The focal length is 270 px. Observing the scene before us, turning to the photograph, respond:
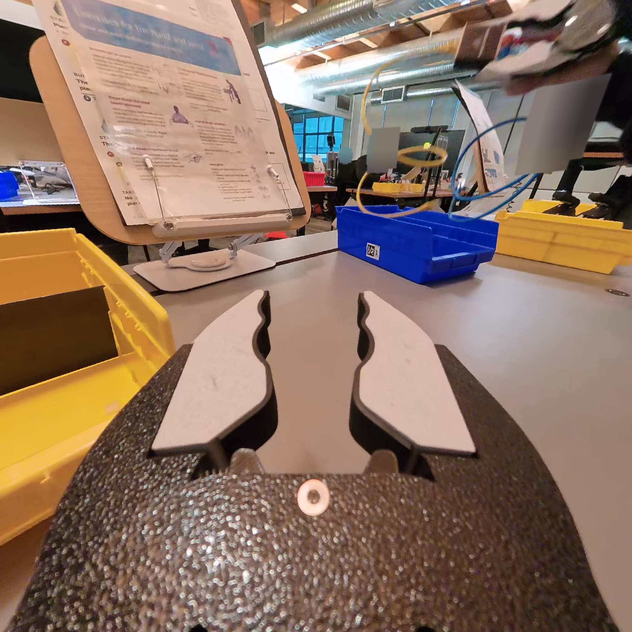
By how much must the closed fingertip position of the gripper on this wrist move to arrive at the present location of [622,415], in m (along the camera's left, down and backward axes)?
(-0.270, 0.098, -0.090)

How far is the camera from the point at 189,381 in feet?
0.252

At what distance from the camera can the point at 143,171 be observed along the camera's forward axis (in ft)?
1.093

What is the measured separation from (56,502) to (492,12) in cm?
692.9

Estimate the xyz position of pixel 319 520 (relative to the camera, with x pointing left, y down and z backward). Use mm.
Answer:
(-1, 36, -46)

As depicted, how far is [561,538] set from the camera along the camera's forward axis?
0.047 meters

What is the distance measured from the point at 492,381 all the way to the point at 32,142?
174.2cm

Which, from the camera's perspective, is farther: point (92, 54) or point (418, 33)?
point (418, 33)

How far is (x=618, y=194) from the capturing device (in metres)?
2.239

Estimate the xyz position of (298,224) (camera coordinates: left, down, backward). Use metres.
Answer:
(0.032, -0.167, -0.486)

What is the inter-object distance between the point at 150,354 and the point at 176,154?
0.317 metres

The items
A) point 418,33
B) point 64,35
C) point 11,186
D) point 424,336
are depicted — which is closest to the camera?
point 424,336

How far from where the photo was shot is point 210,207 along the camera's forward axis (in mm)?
375

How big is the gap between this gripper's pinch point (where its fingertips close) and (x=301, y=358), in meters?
0.150

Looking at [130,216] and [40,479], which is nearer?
[40,479]

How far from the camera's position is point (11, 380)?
0.711ft

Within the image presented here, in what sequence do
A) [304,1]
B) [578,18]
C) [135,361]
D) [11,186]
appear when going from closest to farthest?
1. [135,361]
2. [578,18]
3. [11,186]
4. [304,1]

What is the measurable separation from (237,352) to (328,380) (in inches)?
7.05

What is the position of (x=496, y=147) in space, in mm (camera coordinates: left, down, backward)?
(-793, -740, -1165)

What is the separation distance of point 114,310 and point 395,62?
6703 mm

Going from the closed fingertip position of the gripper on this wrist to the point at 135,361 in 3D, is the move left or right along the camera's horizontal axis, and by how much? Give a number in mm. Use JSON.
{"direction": "left", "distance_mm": 149}

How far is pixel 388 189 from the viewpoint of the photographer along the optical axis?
129.69 inches

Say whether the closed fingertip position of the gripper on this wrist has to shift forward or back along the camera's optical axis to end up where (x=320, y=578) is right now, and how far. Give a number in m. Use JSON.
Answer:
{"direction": "back", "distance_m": 0.103}

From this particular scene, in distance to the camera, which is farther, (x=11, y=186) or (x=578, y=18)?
(x=11, y=186)

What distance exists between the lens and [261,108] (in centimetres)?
45.0

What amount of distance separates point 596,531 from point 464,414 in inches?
7.11

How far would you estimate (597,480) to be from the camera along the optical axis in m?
0.181
